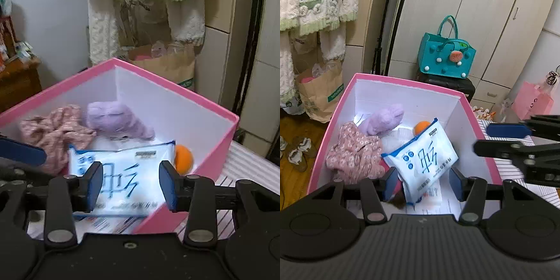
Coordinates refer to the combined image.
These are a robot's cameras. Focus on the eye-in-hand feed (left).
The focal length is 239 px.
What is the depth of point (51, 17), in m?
1.219
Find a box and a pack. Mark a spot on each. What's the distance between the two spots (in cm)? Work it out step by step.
Box: at (184, 97), depth ~ 27.3 cm
Pack: at (124, 174), depth ~ 24.3 cm
Offset in the image plane ~ 10.8 cm
Depth offset = 27.3 - 24.3 = 3.0 cm
Total distance = sqrt(offset in the image plane**2 + depth offset**2) = sqrt(10.8**2 + 3.0**2) = 11.2 cm
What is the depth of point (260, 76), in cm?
87.4
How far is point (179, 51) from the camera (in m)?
1.015
